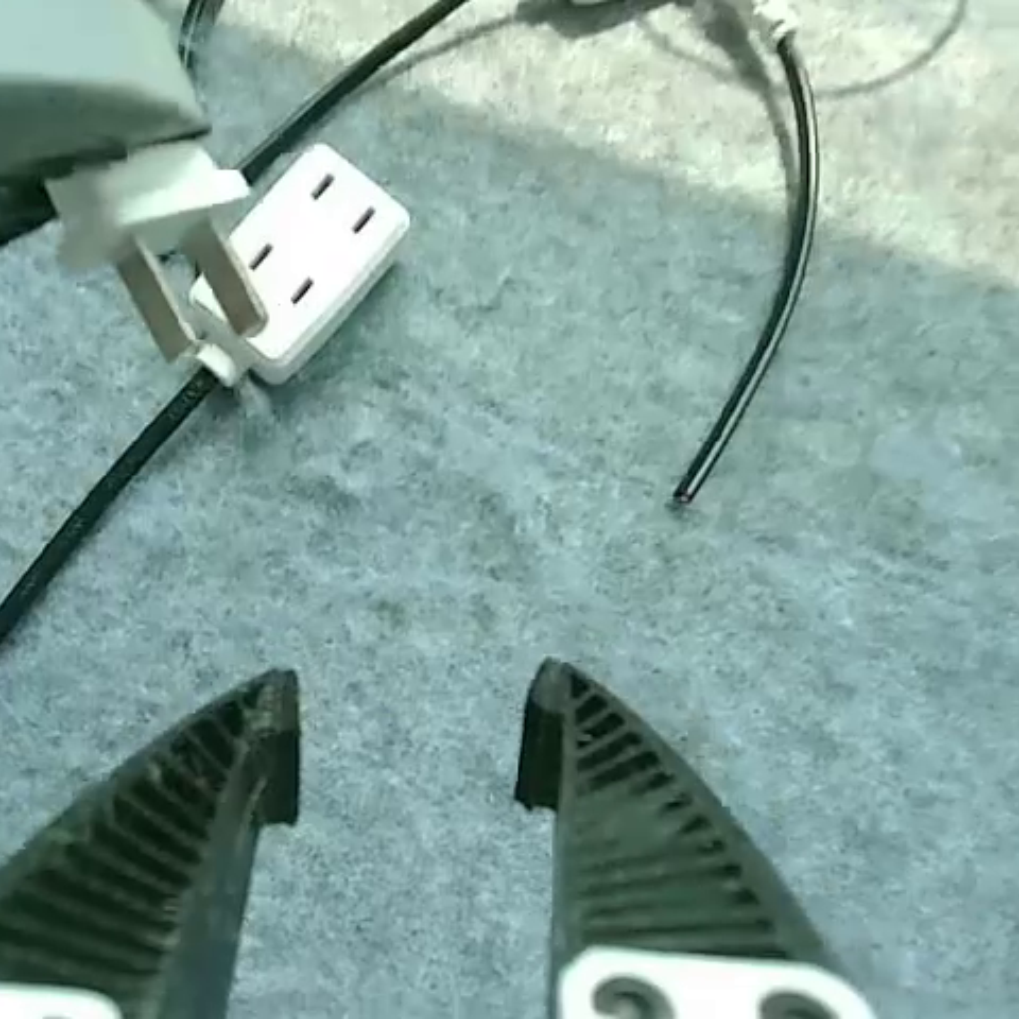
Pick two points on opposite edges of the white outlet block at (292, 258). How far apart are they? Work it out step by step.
True size: about 3.0 cm
Endpoints: (246, 217), (351, 309)
Size in pixels = sqrt((351 - 246)^2 + (309 - 217)^2) = 140 px
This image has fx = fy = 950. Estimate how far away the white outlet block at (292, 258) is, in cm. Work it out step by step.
Depth = focal length * true size / size in pixels = 950 * 3.0 / 140 = 20.4 cm
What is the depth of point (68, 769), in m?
0.198
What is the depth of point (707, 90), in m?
0.240
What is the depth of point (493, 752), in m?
0.198
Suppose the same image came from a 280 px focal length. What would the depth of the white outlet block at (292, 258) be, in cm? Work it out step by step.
Depth = focal length * true size / size in pixels = 280 * 3.0 / 140 = 6.0 cm
